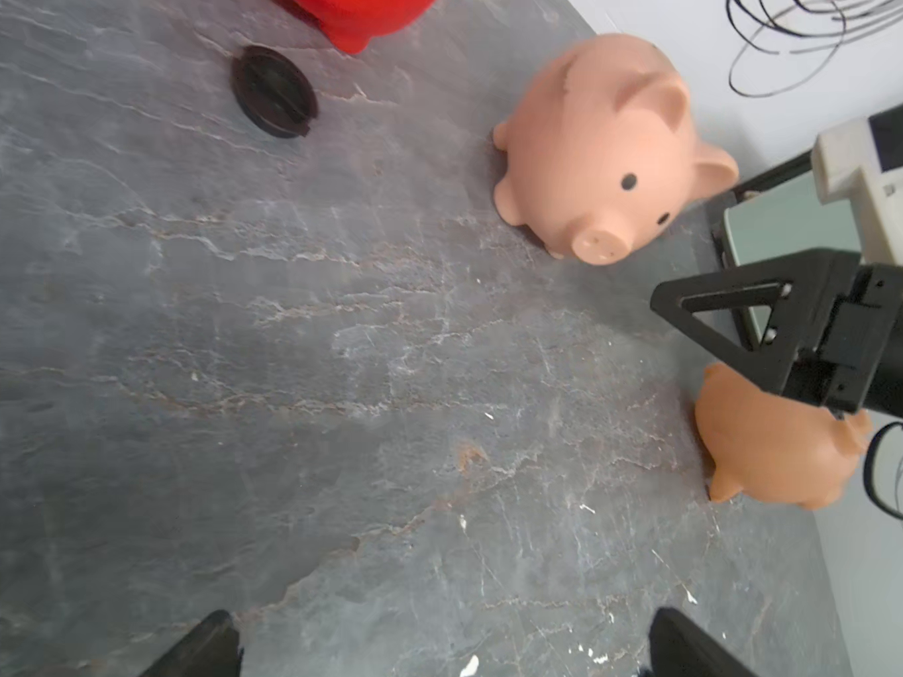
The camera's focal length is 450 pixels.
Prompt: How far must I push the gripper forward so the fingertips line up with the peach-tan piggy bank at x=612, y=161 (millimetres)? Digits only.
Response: 180

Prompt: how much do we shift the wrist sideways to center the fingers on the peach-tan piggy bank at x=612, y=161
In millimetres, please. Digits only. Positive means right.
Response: 86

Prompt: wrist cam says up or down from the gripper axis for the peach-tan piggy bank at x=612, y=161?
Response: up

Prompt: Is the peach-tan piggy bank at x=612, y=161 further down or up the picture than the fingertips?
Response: up

